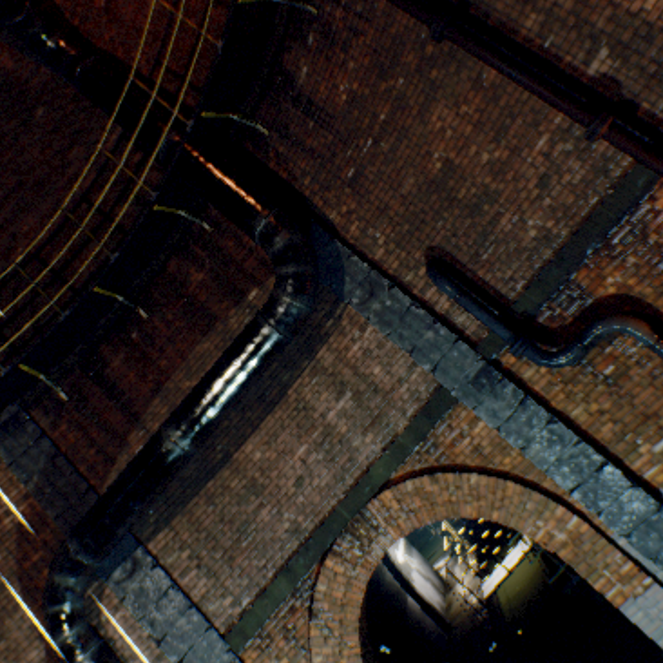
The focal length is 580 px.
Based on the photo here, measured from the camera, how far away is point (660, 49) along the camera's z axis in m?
5.47

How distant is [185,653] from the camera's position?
8276 mm

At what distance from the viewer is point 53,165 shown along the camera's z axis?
977 centimetres

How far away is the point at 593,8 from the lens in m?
5.58

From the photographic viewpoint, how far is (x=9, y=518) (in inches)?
346

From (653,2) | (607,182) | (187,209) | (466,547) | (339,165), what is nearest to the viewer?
(653,2)

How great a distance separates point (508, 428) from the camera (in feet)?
26.1

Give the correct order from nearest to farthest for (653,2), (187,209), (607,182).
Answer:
(653,2) < (607,182) < (187,209)

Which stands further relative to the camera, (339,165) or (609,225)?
(339,165)

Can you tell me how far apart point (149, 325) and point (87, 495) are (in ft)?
9.20

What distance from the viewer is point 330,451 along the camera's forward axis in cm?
896

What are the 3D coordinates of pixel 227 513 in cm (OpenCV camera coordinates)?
(-162, 275, 904)

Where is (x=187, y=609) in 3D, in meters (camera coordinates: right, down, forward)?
(-2.07, 3.92, 8.47)

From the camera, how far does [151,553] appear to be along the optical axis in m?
8.87

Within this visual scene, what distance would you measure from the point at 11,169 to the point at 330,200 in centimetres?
583

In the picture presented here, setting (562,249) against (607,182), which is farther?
(562,249)

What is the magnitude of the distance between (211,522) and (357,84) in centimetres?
676

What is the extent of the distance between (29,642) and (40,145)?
25.4 feet

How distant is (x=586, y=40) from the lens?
229 inches

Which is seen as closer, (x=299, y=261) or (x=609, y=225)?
(x=609, y=225)

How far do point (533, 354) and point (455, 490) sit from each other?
2.32 m

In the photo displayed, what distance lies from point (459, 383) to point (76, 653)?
616cm

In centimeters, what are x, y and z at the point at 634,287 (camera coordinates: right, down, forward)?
(349, -54, 688)
